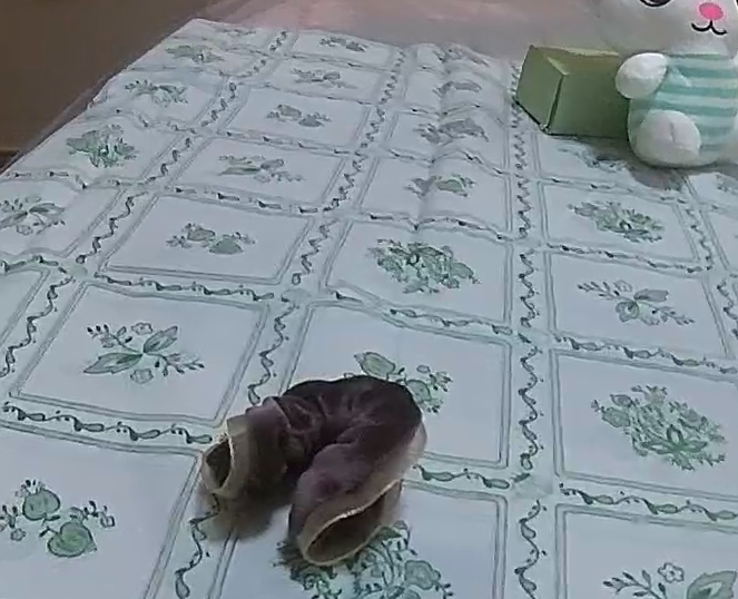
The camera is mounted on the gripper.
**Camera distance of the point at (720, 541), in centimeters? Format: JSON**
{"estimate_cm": 24.9}

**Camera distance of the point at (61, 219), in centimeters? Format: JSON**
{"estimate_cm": 39.3}

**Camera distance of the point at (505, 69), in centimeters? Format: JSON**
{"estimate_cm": 65.7}

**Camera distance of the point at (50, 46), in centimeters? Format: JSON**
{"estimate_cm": 144.6}

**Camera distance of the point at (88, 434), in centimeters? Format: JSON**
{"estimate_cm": 27.4}

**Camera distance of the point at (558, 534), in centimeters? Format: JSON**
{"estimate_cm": 24.9}

